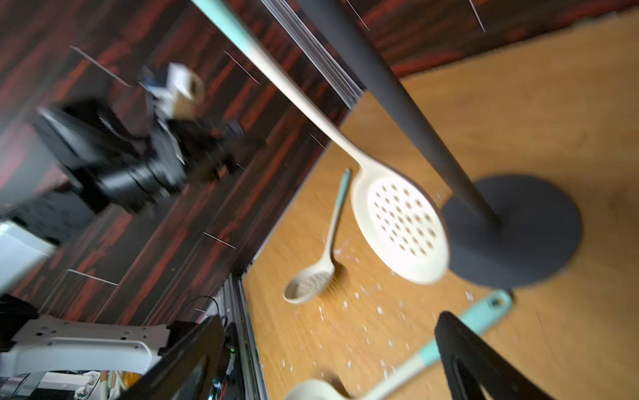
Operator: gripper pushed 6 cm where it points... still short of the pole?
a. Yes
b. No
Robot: a
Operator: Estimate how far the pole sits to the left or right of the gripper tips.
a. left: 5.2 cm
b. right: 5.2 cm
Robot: b
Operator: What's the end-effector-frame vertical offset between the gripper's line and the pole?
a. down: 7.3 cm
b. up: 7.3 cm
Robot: b
